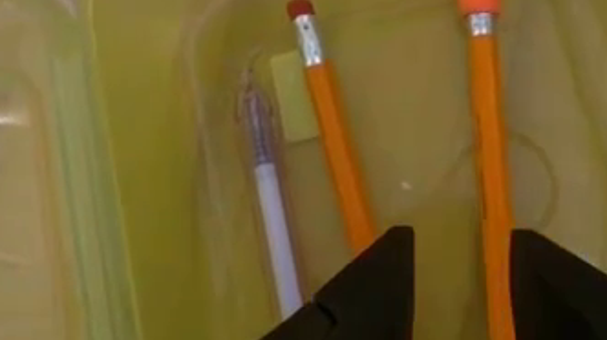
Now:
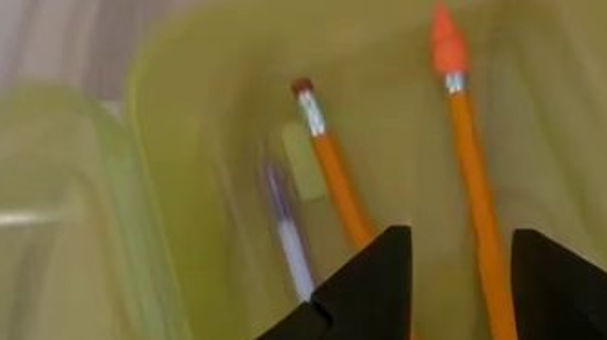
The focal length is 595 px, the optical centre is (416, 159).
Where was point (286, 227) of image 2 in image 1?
[264, 170]
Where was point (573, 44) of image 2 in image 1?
out of view
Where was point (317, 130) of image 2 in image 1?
[312, 61]
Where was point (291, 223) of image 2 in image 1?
[271, 166]
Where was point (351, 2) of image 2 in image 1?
out of view
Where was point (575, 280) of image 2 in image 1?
on the gripper
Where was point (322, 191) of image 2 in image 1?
[312, 132]
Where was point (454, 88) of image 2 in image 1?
[478, 31]
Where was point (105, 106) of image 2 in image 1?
[63, 2]
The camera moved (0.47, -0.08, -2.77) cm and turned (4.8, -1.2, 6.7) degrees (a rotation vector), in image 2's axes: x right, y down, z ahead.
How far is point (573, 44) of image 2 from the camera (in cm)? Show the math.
In image 1: out of view, so can't triangulate
Estimated depth ~ 19.3 cm
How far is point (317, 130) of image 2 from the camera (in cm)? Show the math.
In image 1: (312, 61)
Lens distortion: small
Without the rotation = (312, 61) rotated by (-4.8, 1.2, -6.7) degrees = (318, 124)
Shift in y = 124 - 130 = -6 px, too small to triangulate
Estimated depth ~ 18.4 cm
